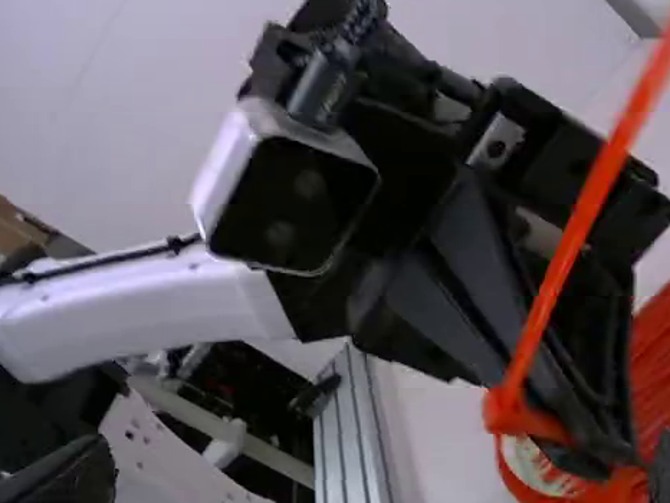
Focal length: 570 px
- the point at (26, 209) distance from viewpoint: 86.2 cm
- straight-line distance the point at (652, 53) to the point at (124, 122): 75.5 cm
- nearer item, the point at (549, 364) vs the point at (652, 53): the point at (549, 364)
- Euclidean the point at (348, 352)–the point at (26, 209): 53.9 cm
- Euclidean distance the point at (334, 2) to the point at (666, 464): 19.6 cm
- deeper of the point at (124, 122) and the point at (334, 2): the point at (124, 122)
